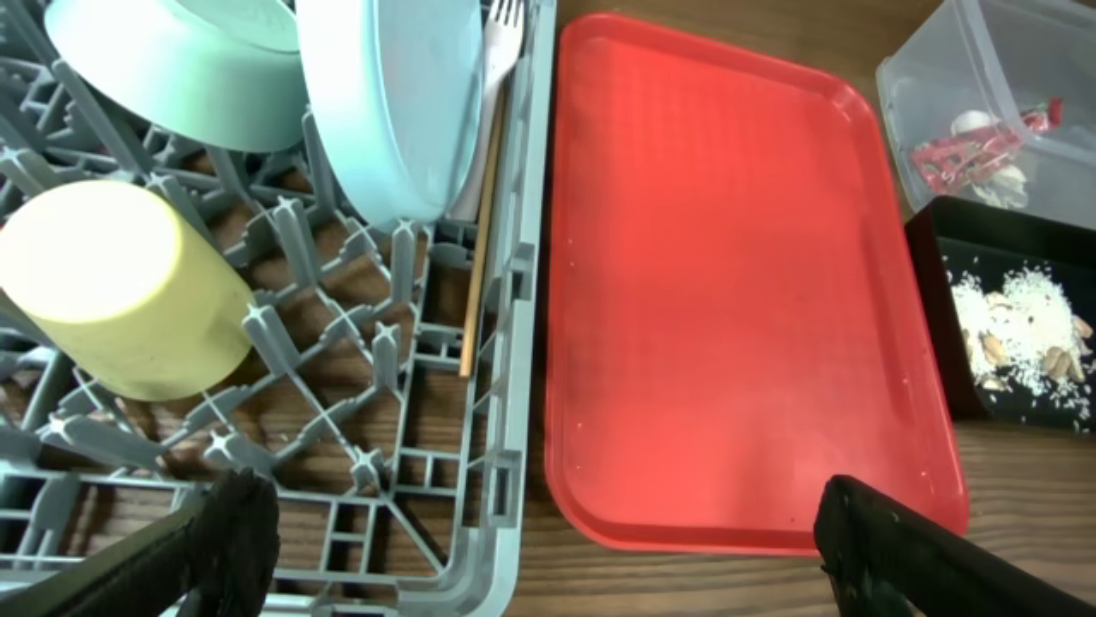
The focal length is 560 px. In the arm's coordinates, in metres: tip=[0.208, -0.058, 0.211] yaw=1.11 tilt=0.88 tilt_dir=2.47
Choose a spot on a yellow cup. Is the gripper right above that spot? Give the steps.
Yellow cup: at (122, 293)
Going straight down, the gripper lands at: (441, 531)
Gap right in the picture ≈ -0.127 m
Gap up in the picture ≈ 0.074 m
Picture right, in the arm's axes = (cos(yaw), sin(yaw)) = (cos(1.11), sin(1.11)) = (0.445, 0.896)
Picture up, in the arm's axes = (-sin(yaw), cos(yaw)) = (-0.896, 0.445)
Move = gap right * picture right + gap up * picture up = -0.127 * (0.445, 0.896) + 0.074 * (-0.896, 0.445) = (-0.123, -0.081) m
Target = tip + move = (0.208, -0.058) + (-0.123, -0.081) = (0.085, -0.139) m
Distance to move = sqrt((-0.123)^2 + (-0.081)^2) = 0.147 m
Lined up (within 0.02 m)? 0.147 >= 0.02, so no
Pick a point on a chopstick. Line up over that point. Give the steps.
Chopstick: at (480, 240)
Going straight down, the gripper lands at: (441, 531)
Gap right in the picture ≈ 0.008 m
Gap up in the picture ≈ 0.165 m
Picture right, in the arm's axes = (cos(yaw), sin(yaw)) = (cos(1.11), sin(1.11)) = (0.445, 0.896)
Picture up, in the arm's axes = (-sin(yaw), cos(yaw)) = (-0.896, 0.445)
Move = gap right * picture right + gap up * picture up = 0.008 * (0.445, 0.896) + 0.165 * (-0.896, 0.445) = (-0.144, 0.081) m
Target = tip + move = (0.208, -0.058) + (-0.144, 0.081) = (0.064, 0.023) m
Distance to move = sqrt((-0.144)^2 + 0.081^2) = 0.165 m
Lined up before moving (within 0.02 m)? 0.165 >= 0.02, so no
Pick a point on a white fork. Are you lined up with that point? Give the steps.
White fork: at (502, 41)
Going straight down, the gripper lands at: (441, 531)
Gap right in the picture ≈ 0.008 m
Gap up in the picture ≈ 0.288 m
Picture right, in the arm's axes = (cos(yaw), sin(yaw)) = (cos(1.11), sin(1.11)) = (0.445, 0.896)
Picture up, in the arm's axes = (-sin(yaw), cos(yaw)) = (-0.896, 0.445)
Move = gap right * picture right + gap up * picture up = 0.008 * (0.445, 0.896) + 0.288 * (-0.896, 0.445) = (-0.254, 0.135) m
Target = tip + move = (0.208, -0.058) + (-0.254, 0.135) = (-0.046, 0.077) m
Distance to move = sqrt((-0.254)^2 + 0.135^2) = 0.288 m
Lined up (within 0.02 m)? 0.288 >= 0.02, so no
